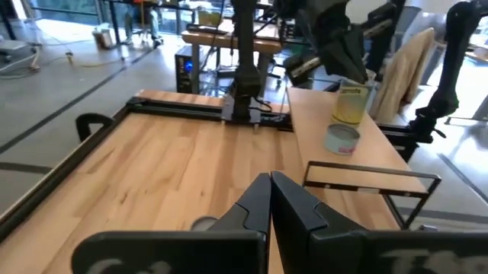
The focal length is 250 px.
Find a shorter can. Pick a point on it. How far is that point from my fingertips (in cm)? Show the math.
Where the fingertips would meet: at (269, 182), depth ~ 11.0 cm
Shorter can: at (343, 135), depth ~ 44.9 cm
Ahead = object depth - fingertip depth = 44.9 - 11.0 = 33.9 cm
Right of the fingertips ~ 16.6 cm
Down from the fingertips ~ -2.6 cm
Total distance = sqrt(ahead**2 + right**2 + down**2) = sqrt(33.9**2 + 16.6**2 + (-2.6)**2) = 37.8 cm
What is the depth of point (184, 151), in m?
0.664
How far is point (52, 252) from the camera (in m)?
0.399
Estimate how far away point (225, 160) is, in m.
0.647
